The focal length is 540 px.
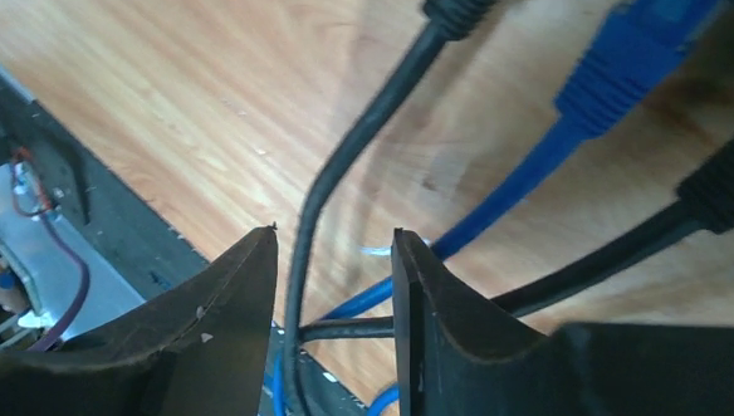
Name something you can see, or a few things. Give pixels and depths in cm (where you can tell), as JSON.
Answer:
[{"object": "blue plug", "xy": [626, 67], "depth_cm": 8.7}, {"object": "black cable", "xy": [375, 118]}]

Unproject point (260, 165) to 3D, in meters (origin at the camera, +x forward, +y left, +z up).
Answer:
(0.205, 0.041, 0.017)

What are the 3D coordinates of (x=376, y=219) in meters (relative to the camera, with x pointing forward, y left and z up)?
(0.178, -0.003, -0.003)

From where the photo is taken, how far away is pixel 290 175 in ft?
0.641

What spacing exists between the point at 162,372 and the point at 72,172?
12.67 inches

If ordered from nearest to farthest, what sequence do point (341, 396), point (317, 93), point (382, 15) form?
point (382, 15)
point (317, 93)
point (341, 396)

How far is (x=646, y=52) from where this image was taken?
8.4 cm

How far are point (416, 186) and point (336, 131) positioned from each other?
31 mm

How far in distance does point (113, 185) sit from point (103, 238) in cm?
7.9

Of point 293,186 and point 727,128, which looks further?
point 293,186

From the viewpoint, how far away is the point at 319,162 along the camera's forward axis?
0.181m

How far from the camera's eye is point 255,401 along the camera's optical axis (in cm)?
11.7

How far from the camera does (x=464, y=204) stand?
0.492 feet

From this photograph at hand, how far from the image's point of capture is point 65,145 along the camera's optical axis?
1.084ft

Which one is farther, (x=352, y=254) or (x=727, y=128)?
(x=352, y=254)

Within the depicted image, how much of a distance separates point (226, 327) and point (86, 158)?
28.2 cm

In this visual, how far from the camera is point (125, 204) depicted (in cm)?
32.1

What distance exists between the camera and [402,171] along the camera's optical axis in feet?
0.520
